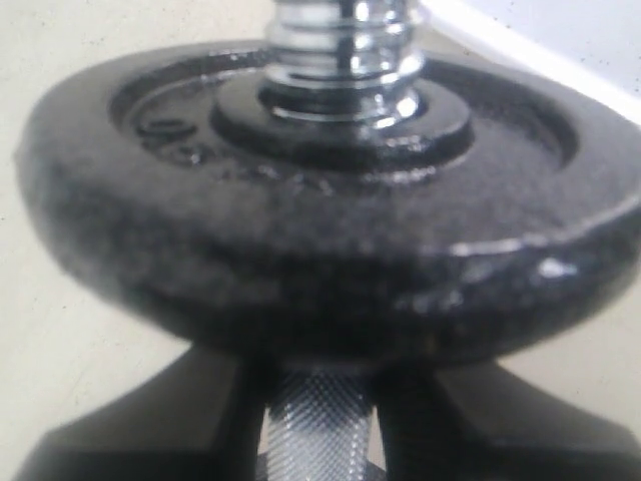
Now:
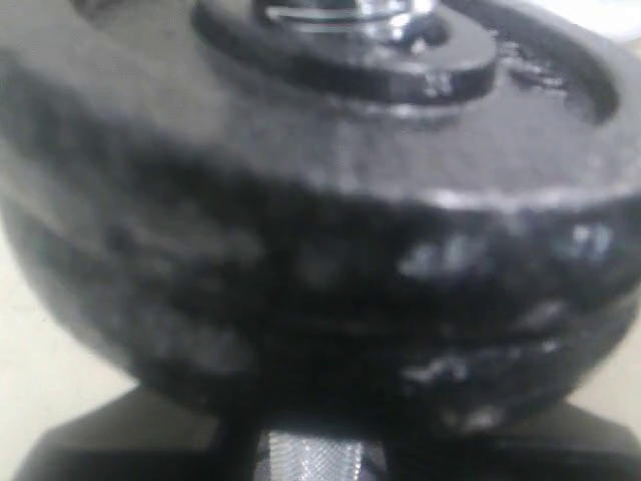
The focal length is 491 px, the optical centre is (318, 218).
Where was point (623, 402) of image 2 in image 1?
out of view
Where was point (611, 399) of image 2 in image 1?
out of view
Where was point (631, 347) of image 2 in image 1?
out of view
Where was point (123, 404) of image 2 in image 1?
on the gripper
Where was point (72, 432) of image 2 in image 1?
on the gripper
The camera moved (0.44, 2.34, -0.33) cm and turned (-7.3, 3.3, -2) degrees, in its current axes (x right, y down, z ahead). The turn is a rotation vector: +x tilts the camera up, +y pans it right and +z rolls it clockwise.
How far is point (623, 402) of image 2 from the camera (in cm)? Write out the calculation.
Same point in image 1: out of view, so can't triangulate
Depth by eye ≈ 21.4 cm
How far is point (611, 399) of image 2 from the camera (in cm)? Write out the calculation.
Same point in image 1: out of view, so can't triangulate
Depth by eye ≈ 21.5 cm
